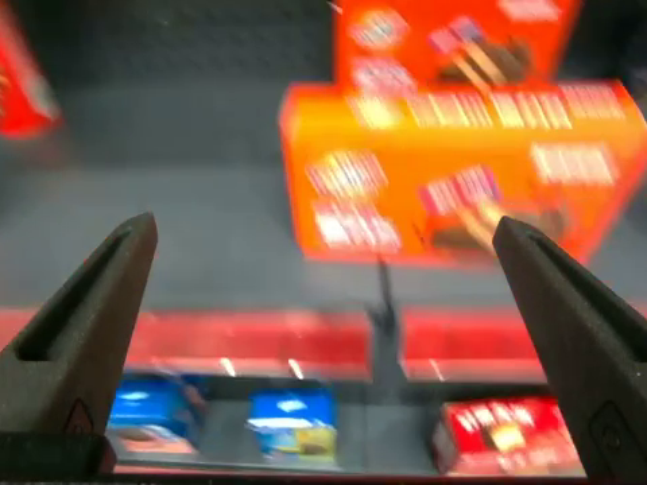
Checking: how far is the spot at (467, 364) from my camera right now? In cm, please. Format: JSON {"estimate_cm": 27.6}
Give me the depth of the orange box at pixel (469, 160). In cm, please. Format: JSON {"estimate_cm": 22.6}
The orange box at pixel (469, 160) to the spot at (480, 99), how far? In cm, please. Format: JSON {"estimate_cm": 3.4}
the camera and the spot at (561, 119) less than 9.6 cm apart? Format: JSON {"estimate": false}
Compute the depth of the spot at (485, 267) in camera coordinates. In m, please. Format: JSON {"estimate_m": 0.284}
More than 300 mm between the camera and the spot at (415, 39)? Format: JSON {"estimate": true}
